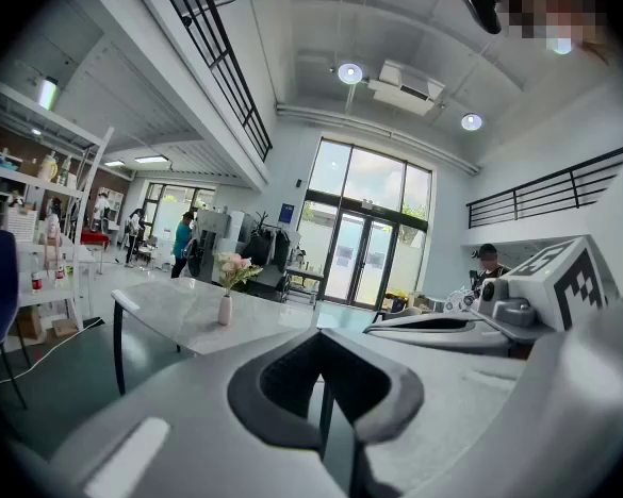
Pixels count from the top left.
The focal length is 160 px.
What's the distance to the spot at column 372, row 165 from the camera position? Tell me briefly.
It's about 4.07 m away.
Determine whether the spot at column 298, row 251 is positioned at a distance of less than 8.5 m from the camera.
yep
Find the distance between the spot at column 395, row 297 and the camera. Tell me briefly.
3.57 m from the camera.
